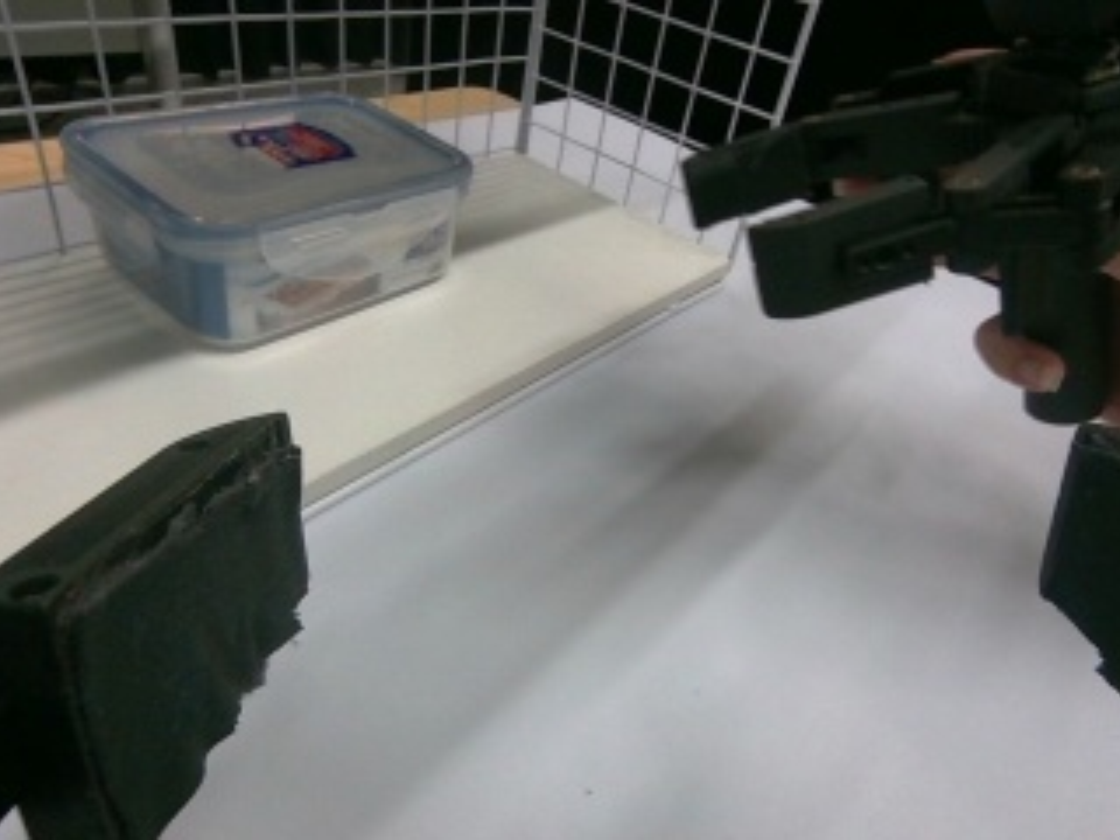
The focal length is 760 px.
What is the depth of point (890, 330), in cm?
41.1
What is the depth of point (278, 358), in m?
0.265
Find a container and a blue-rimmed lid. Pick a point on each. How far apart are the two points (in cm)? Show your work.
Container: at (274, 204), depth: about 24.5 cm
Blue-rimmed lid: at (229, 169), depth: about 25.6 cm
Offset in the image plane: about 2.5 cm
Depth offset = 25.6 - 24.5 = 1.1 cm
Distance = sqrt(offset in the image plane^2 + depth offset^2) = sqrt(2.5^2 + 1.1^2) = 2.7 cm
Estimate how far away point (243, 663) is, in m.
0.076
